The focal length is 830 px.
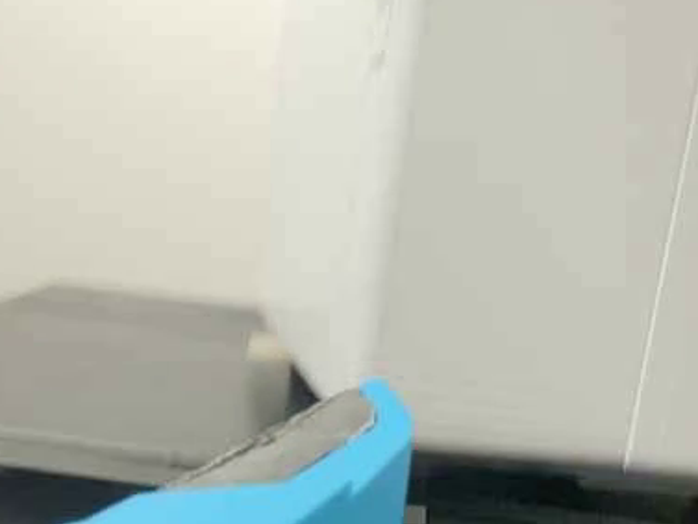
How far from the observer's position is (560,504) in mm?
425

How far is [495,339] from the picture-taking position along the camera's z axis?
0.354 metres

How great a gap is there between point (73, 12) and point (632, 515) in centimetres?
82.5

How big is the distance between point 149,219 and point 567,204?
2.349 feet

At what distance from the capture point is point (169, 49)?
3.155 feet

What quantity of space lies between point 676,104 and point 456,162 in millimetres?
89

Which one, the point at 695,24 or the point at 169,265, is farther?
the point at 169,265

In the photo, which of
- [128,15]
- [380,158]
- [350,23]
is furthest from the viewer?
[128,15]

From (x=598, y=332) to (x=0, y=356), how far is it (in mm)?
435

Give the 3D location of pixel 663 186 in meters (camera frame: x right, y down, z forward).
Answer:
(0.125, -0.030, 0.351)

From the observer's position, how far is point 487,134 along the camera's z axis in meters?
0.340

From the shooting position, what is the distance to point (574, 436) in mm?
364

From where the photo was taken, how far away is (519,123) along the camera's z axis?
34.1 cm

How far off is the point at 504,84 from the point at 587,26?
0.038m

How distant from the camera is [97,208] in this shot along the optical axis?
3.245 ft

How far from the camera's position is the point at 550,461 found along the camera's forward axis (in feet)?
1.209

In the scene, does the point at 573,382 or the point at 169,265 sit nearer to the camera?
the point at 573,382

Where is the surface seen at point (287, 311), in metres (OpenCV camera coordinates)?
(-0.039, 0.032, 0.527)

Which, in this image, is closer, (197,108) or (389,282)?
(389,282)

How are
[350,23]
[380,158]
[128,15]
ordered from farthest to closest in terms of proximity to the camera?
[128,15], [350,23], [380,158]

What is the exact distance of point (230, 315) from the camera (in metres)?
0.863

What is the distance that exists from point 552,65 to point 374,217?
0.294ft

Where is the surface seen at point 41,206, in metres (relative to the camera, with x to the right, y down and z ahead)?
(-0.375, -0.069, 0.996)
